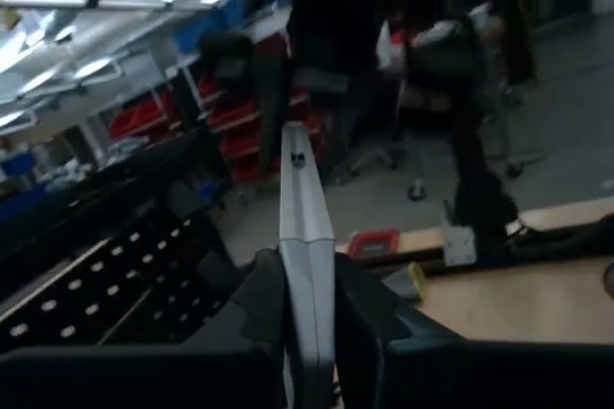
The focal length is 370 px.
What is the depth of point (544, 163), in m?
2.44
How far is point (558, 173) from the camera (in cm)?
225.8
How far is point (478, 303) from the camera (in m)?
0.59
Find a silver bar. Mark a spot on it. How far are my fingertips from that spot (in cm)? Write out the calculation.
Where the fingertips would meet: pixel (308, 272), depth ≈ 11.0 cm
Silver bar: pixel (306, 226), depth ≈ 10.3 cm
Ahead = object depth - fingertip depth = 10.3 - 11.0 = -0.7 cm
Right of the fingertips ≈ -0.1 cm
Down from the fingertips ≈ -1.4 cm
Distance = √(ahead² + right² + down²) = √((-0.7)² + (-0.1)² + (-1.4)²) = 1.6 cm
